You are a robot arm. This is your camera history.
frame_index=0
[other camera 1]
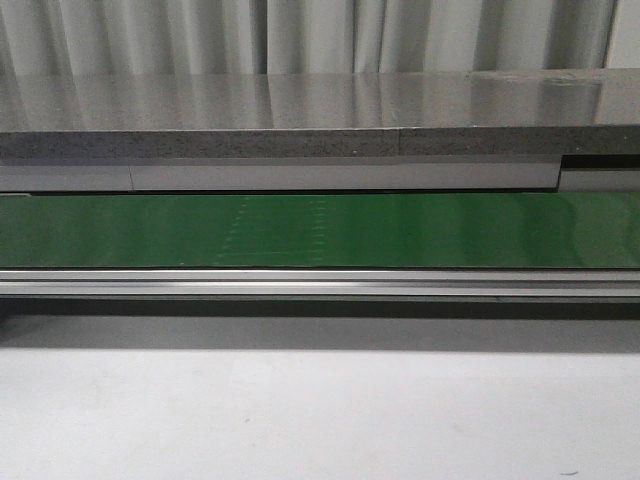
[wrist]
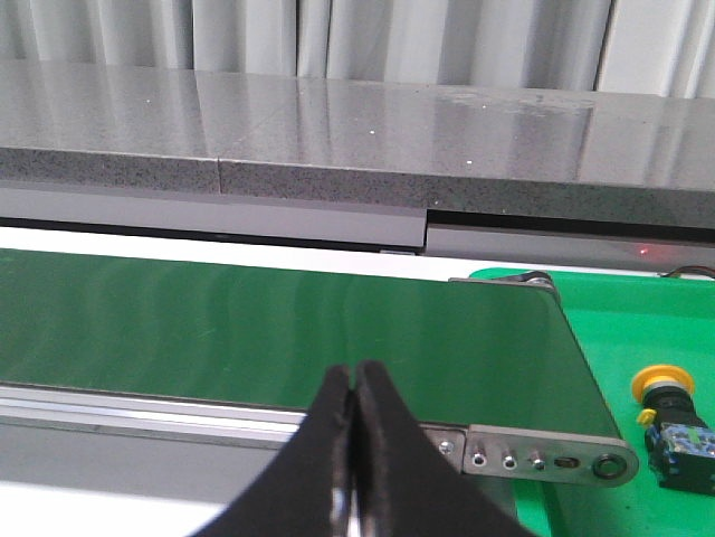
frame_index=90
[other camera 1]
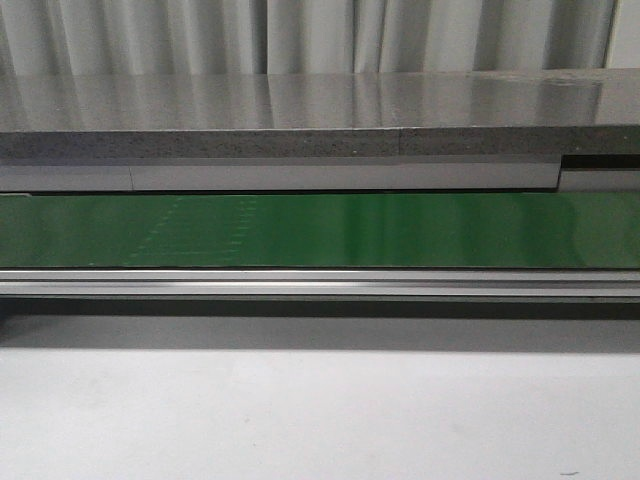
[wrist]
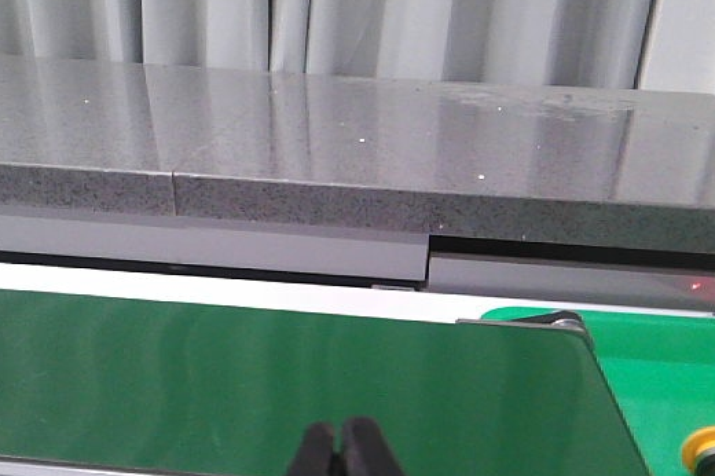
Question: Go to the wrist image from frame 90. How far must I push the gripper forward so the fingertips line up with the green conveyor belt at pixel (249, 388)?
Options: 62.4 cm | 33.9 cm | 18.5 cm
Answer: 18.5 cm

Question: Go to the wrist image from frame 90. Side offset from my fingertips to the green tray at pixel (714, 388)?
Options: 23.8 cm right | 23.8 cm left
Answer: 23.8 cm right

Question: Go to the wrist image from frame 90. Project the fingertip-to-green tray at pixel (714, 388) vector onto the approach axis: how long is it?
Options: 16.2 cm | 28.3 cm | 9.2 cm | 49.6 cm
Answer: 28.3 cm

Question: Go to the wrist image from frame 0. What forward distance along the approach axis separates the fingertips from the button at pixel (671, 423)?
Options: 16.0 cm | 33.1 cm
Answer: 16.0 cm

